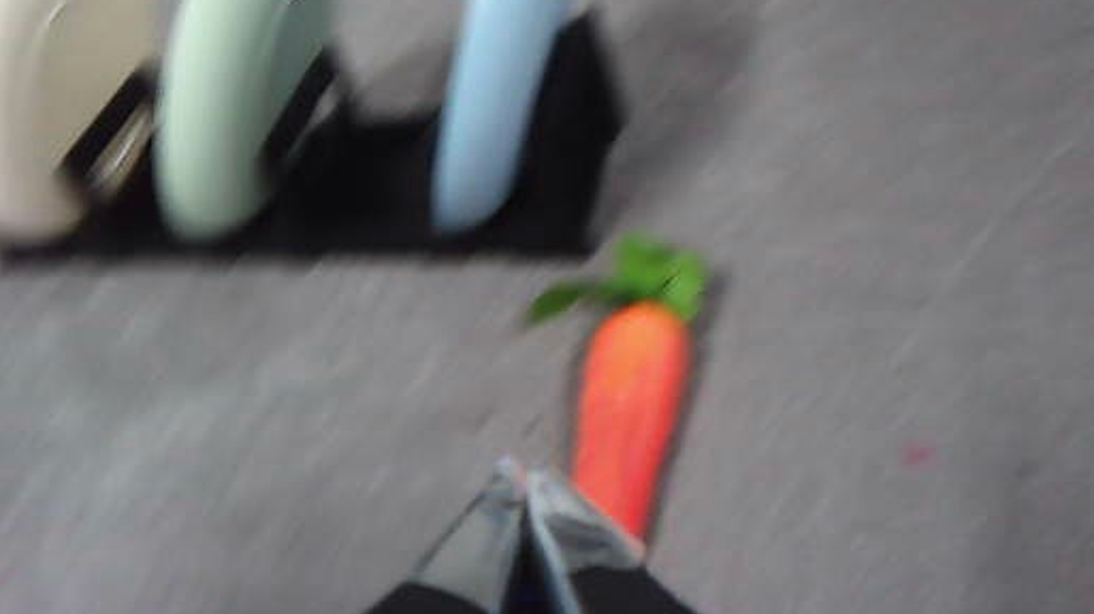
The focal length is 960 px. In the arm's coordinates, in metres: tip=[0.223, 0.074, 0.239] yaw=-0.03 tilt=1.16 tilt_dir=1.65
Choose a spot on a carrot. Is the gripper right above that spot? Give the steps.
Carrot: pixel (632, 408)
Going straight down, the gripper lands: below the picture
Error right in the picture ~ -0.001 m
Error up in the picture ~ 0.166 m
Picture right, in the arm's axes = (cos(yaw), sin(yaw)) = (cos(-0.03), sin(-0.03)) = (1.000, -0.030)
Picture up, in the arm's axes = (-sin(yaw), cos(yaw)) = (0.030, 1.000)
Move = error right * picture right + error up * picture up = -0.001 * (1.000, -0.030) + 0.166 * (0.030, 1.000) = (0.004, 0.166) m
New position = tip + move = (0.223, 0.074) + (0.004, 0.166) = (0.227, 0.240) m
Length of the move = sqrt(0.004**2 + 0.166**2) = 0.166 m
Lined up (within 0.02 m)? 0.166 >= 0.02, so no
